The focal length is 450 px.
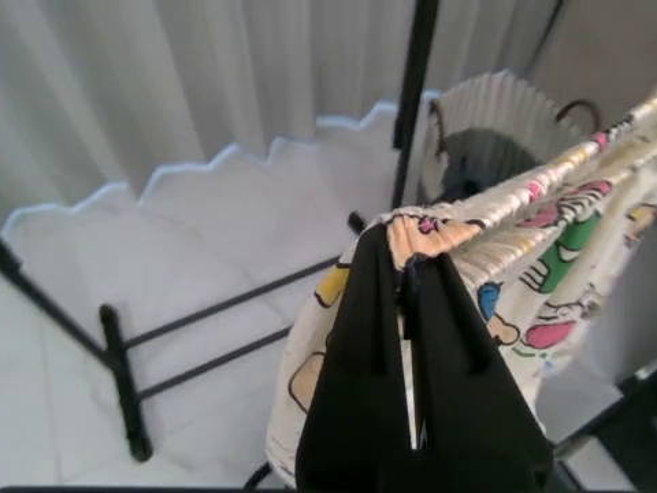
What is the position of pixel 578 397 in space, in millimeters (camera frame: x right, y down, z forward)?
(612, 371, 1037)

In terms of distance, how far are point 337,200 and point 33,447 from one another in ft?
3.23

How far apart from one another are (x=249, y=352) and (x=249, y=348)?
0.033 feet

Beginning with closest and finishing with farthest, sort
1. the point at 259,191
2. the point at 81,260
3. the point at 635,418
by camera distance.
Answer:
the point at 635,418
the point at 81,260
the point at 259,191

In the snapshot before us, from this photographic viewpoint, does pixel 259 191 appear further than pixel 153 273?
Yes

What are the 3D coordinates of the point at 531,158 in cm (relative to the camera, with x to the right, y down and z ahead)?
(51.2, -22.1, 107.9)

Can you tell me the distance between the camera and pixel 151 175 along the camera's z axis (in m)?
1.43

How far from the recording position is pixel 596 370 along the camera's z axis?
107.4 cm

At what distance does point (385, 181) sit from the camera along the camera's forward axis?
4.836 ft

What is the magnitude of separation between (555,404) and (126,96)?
136.2 centimetres

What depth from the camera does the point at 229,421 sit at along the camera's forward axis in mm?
1016

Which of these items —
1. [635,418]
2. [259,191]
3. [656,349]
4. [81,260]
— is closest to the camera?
[635,418]

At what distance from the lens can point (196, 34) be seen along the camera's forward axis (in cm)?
118.4

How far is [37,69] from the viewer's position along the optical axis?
3.591ft

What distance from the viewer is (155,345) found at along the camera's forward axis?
112.4cm

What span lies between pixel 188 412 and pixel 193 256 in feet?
1.44

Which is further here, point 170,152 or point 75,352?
point 170,152

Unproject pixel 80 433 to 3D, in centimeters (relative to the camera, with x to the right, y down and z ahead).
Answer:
(-54.3, 41.1, 99.9)

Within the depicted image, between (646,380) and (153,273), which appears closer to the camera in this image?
(646,380)

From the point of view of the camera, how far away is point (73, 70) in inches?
43.07

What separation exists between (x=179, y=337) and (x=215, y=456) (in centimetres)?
30.9

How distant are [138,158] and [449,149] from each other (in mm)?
914

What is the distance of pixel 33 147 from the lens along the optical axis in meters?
1.20
